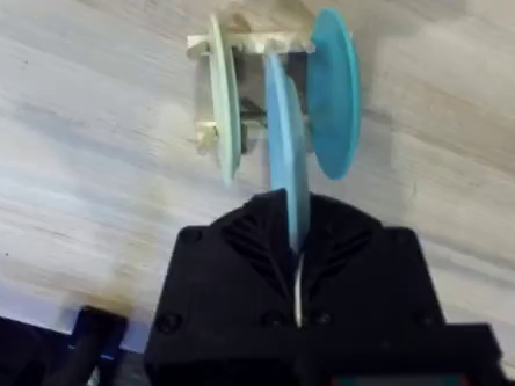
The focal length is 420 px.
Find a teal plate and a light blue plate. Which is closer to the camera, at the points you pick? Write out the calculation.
Teal plate: at (331, 90), depth ≈ 28.0 cm
Light blue plate: at (287, 143), depth ≈ 16.9 cm
Compare the depths: 16.9 < 28.0
Closer: light blue plate
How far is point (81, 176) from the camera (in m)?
0.371
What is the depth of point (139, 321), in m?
0.427
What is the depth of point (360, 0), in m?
0.332
